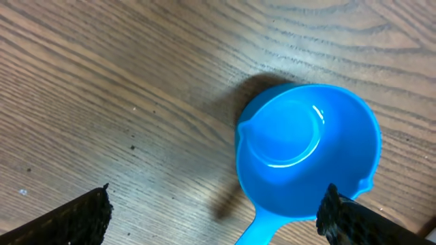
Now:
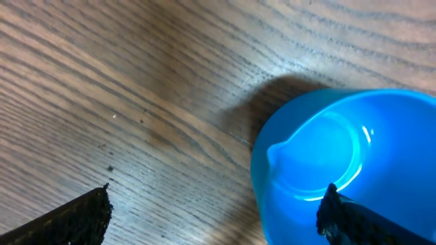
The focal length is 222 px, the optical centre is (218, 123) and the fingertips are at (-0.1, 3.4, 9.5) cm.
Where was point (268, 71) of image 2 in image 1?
[245, 71]
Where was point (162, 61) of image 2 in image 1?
[168, 68]
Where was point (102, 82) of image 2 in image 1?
[125, 84]
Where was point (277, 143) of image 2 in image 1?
[244, 121]
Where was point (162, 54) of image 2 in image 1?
[168, 63]
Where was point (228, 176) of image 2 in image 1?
[220, 151]
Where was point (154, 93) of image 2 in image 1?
[162, 91]
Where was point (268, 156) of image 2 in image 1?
[238, 132]
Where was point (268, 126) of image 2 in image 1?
[245, 112]
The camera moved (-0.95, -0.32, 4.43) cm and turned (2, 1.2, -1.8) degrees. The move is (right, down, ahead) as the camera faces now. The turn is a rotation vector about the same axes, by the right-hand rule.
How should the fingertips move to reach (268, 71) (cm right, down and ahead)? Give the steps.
Match in image 1: (245, 71)
Lens distortion: small
Without the rotation = (245, 71) rotated by (-2, -1.2, 1.8) degrees = (242, 80)
Parallax in x = 242 - 268 = -26 px
Pixels from centre = 242 - 218 = 24 px
Depth = (focal length * move right - pixels from centre * move ahead) / parallax = (222 * (-0.95) - 24 * 4.43) / (-26) = (-210.9 - 106.32) / (-26) = -317.22 / (-26) = 12.2 cm
Right of the camera = (x - centre x) * depth / focal length = (268 - 218) * 12.2 / 222 = 2.7 cm
Down from the camera = (y - centre y) * depth / focal length = (71 - 123) * 12.2 / 222 = -2.9 cm
Offset = (right, down, depth) - fingertips = (2.7, -2.9, 12.2) - (-0.1, 3.4, 9.5) = (2.8, -6.3, 2.7) cm
Between the fingers? no
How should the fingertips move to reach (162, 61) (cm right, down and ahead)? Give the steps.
Match in image 1: (168, 68)
Lens distortion: small, but the parallax is too slight for a reliable depth
Estimated depth: about 11.5 cm
Right of the camera = (x - centre x) * depth / focal length = (162 - 218) * 11.5 / 222 = -2.9 cm
Down from the camera = (y - centre y) * depth / focal length = (61 - 123) * 11.5 / 222 = -3.2 cm
Offset = (right, down, depth) - fingertips = (-2.9, -3.2, 11.5) - (-0.1, 3.4, 9.5) = (-2.8, -6.6, 2.0) cm
Between the fingers? no
